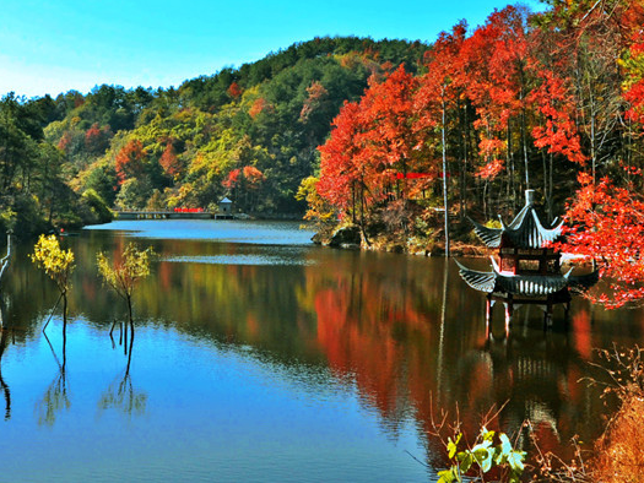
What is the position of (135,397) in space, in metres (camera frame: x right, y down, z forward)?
(-3.36, 2.84, 12.32)

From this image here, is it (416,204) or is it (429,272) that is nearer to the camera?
(429,272)

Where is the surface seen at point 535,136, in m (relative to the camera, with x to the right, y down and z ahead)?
(10.12, -4.95, 31.78)

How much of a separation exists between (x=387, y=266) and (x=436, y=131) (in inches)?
414

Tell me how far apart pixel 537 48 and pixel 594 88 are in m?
3.42

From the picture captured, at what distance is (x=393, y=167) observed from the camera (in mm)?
40592

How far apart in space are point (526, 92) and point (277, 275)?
53.3 ft

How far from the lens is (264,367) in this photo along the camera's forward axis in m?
14.5

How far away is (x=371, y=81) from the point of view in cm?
5165

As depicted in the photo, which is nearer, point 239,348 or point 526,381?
point 526,381

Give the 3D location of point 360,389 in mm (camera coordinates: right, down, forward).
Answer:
(730, 2809, 12716)

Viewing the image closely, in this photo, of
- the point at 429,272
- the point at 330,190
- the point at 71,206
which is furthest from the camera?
the point at 71,206

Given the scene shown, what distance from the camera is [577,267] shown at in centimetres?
2995

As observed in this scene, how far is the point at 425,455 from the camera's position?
9368mm

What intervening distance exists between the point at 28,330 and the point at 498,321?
12568 mm

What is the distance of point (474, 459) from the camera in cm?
269

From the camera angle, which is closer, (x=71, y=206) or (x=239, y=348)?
(x=239, y=348)

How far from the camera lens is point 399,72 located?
39.6m

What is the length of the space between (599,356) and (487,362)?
252 cm

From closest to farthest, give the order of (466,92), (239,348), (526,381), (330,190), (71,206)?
(526,381) < (239,348) < (466,92) < (330,190) < (71,206)

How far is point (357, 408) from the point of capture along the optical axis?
11.6m

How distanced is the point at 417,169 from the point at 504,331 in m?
23.8

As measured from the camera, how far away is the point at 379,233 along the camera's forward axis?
42180mm
